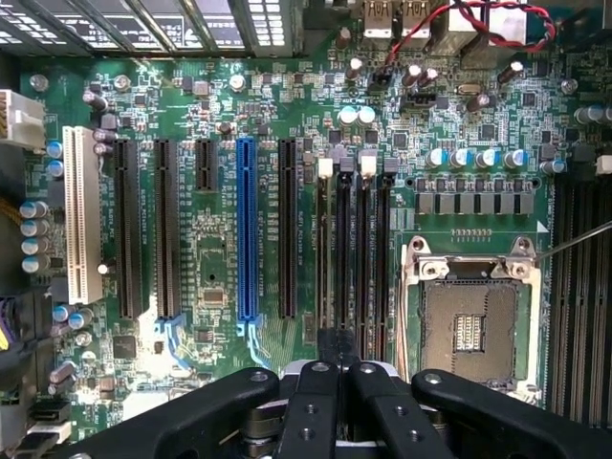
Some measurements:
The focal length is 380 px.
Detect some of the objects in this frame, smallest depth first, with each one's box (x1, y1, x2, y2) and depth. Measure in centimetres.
1. white expansion slot: [63, 126, 102, 304], 17.5 cm
2. cylindrical capacitor: [497, 61, 524, 84], 17.8 cm
3. cylindrical capacitor: [402, 65, 423, 87], 17.9 cm
4. cylindrical capacitor: [466, 94, 491, 113], 17.9 cm
5. cylindrical capacitor: [82, 90, 108, 111], 18.1 cm
6. cylindrical capacitor: [19, 201, 49, 219], 18.1 cm
7. cylindrical capacitor: [21, 237, 50, 255], 18.3 cm
8. blue expansion slot: [236, 137, 258, 322], 18.3 cm
9. black expansion slot: [278, 139, 297, 318], 18.3 cm
10. cylindrical capacitor: [22, 254, 51, 274], 18.4 cm
11. black expansion slot: [113, 140, 143, 319], 18.4 cm
12. cylindrical capacitor: [474, 149, 496, 168], 18.4 cm
13. cylindrical capacitor: [425, 148, 444, 168], 18.5 cm
14. black expansion slot: [154, 140, 181, 318], 18.5 cm
15. cylindrical capacitor: [503, 149, 525, 168], 18.5 cm
16. cylindrical capacitor: [448, 148, 469, 168], 18.5 cm
17. cylindrical capacitor: [539, 160, 565, 175], 18.5 cm
18. cylindrical capacitor: [52, 304, 76, 322], 18.6 cm
19. cylindrical capacitor: [68, 308, 93, 330], 18.6 cm
20. cylindrical capacitor: [49, 361, 76, 383], 19.0 cm

